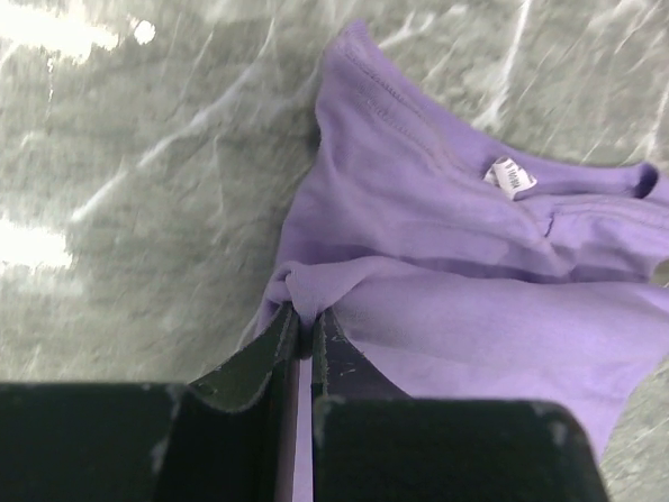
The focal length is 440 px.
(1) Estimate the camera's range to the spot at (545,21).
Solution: ~19 cm
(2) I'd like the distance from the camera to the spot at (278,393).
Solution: ~7 cm
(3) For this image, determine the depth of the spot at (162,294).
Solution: ~17 cm
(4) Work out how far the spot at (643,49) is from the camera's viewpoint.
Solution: ~22 cm
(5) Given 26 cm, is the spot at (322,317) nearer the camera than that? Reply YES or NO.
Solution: YES
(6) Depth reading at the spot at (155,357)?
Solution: ~18 cm
